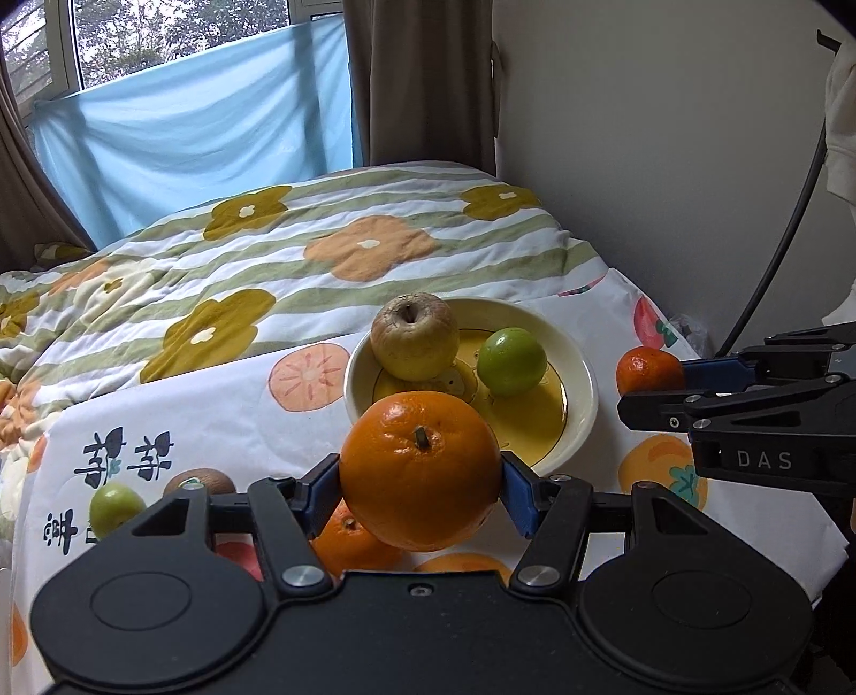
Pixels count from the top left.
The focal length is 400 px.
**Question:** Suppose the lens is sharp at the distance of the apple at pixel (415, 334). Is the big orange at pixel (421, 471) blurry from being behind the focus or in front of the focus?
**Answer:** In front of the focus

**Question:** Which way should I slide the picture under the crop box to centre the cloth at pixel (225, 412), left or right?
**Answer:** Right

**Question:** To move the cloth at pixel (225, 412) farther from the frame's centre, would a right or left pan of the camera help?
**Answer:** Right

